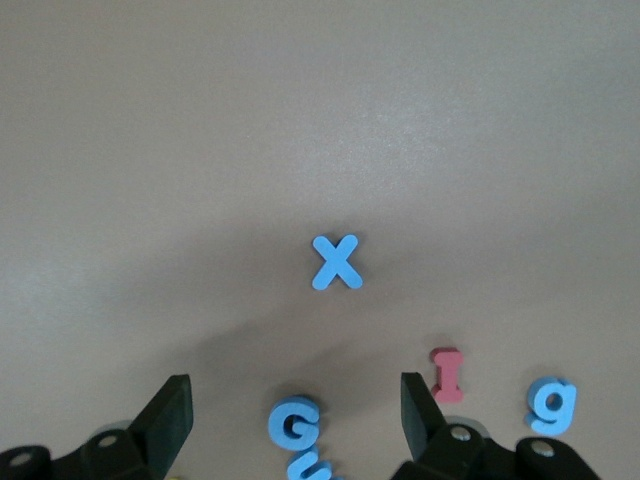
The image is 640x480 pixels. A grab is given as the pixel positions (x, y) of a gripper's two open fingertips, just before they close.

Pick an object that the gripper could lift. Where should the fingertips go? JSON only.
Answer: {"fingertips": [[508, 399], [585, 405]]}

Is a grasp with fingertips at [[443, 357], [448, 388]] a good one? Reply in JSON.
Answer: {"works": false, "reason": "too_narrow"}

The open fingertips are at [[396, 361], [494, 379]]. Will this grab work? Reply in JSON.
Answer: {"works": true}

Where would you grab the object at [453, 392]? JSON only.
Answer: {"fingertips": [[446, 420], [448, 323]]}

